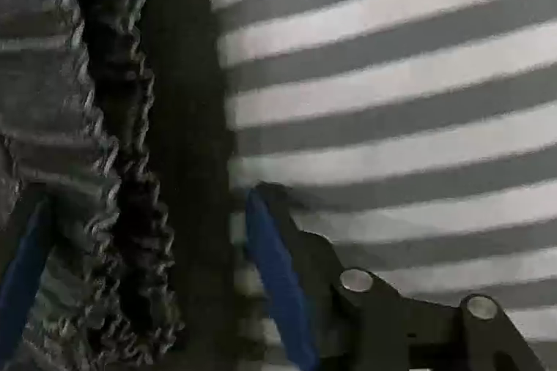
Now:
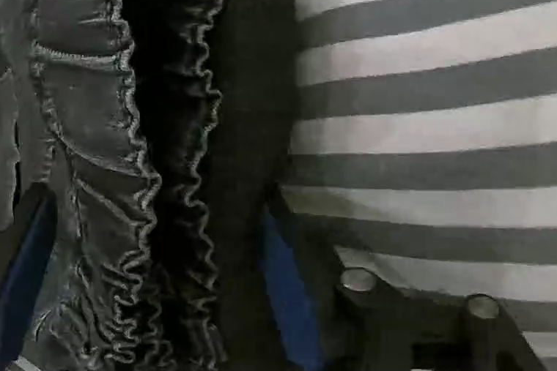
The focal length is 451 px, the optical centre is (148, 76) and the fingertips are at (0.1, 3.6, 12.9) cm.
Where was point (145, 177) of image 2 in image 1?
[102, 147]
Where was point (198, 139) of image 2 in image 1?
[140, 117]
